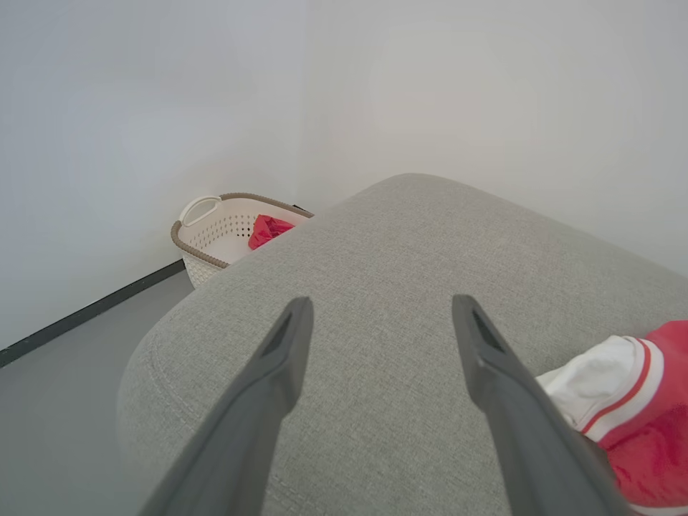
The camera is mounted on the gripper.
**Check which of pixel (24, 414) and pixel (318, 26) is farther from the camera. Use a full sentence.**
Depth comparison of pixel (24, 414) and pixel (318, 26): the farther is pixel (318, 26).

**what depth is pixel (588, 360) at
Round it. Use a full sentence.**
Pixel (588, 360) lies at roughly 19 cm from the camera.

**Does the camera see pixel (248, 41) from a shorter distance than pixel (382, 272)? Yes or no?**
No.

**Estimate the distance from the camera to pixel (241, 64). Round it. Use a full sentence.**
The distance between the camera and pixel (241, 64) comes out to 74 cm.

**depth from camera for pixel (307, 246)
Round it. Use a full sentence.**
The picture puts pixel (307, 246) at a depth of 38 cm.

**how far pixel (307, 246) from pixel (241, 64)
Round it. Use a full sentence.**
The 3D distance between pixel (307, 246) and pixel (241, 64) comes to 54 cm.

